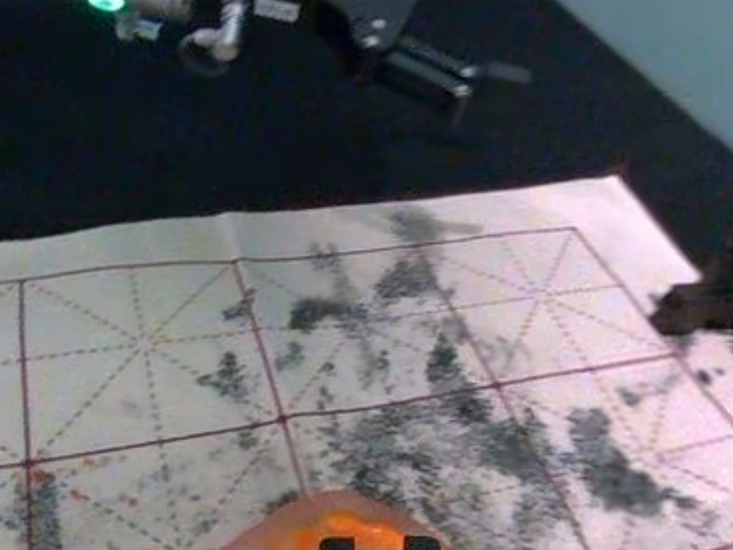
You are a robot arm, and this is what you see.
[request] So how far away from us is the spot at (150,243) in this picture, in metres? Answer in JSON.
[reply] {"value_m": 0.383}
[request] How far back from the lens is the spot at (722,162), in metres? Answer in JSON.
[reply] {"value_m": 0.521}
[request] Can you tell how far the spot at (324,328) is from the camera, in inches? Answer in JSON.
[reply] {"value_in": 14.1}
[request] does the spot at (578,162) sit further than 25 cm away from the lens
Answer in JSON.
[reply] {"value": true}
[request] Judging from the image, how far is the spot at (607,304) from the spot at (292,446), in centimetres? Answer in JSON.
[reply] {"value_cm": 18.6}
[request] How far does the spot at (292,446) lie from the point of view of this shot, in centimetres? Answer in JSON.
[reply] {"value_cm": 30.5}
